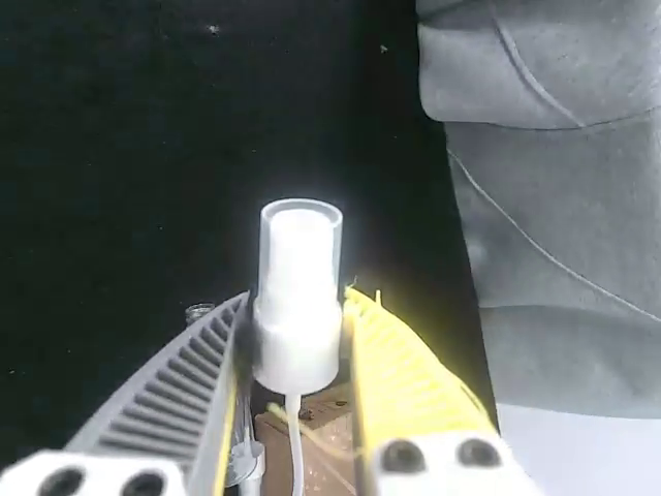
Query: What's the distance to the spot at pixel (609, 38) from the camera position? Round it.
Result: 29 cm
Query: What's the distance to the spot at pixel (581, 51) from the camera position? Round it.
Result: 30 cm
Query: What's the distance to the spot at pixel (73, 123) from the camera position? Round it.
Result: 27 cm
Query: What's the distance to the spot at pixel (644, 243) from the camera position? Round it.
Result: 34 cm
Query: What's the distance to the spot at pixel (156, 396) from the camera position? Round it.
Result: 9 cm
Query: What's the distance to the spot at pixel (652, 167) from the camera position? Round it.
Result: 30 cm
